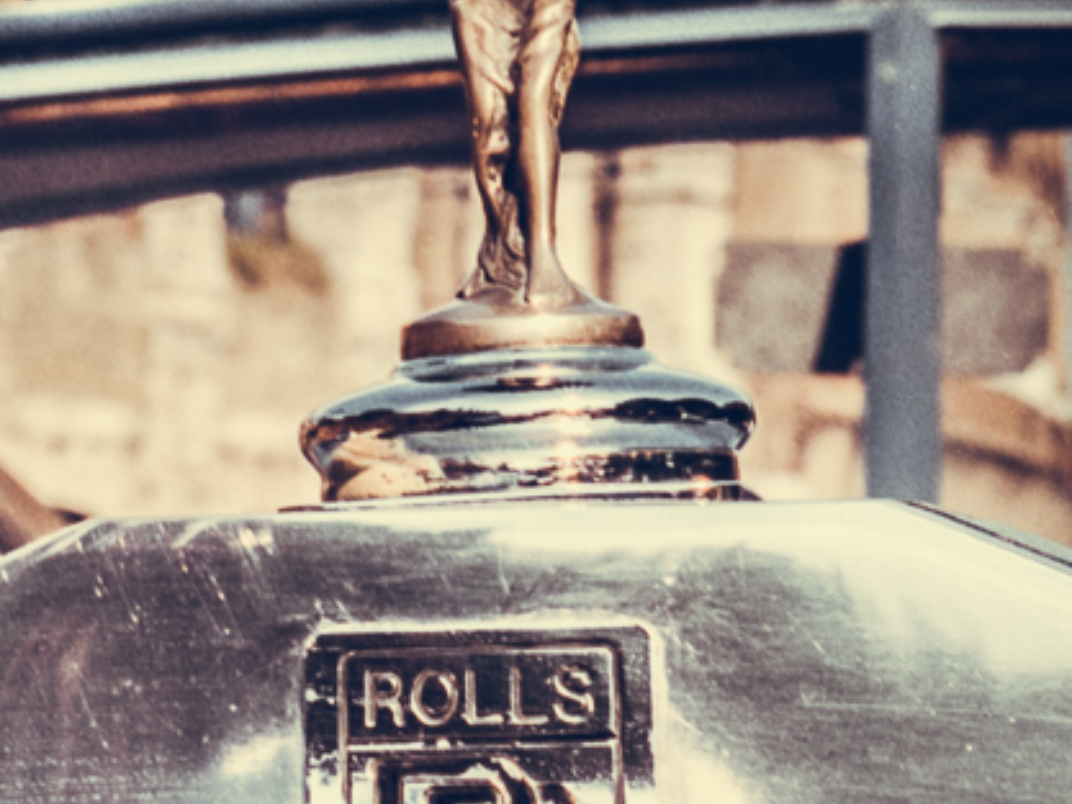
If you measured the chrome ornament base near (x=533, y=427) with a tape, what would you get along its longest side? In the real world, the longest dimension of the chrome ornament base near (x=533, y=427) is about 3.1 inches.
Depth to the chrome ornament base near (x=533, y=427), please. Seen from the camera, the chrome ornament base near (x=533, y=427) lies at a depth of 30.7 inches.
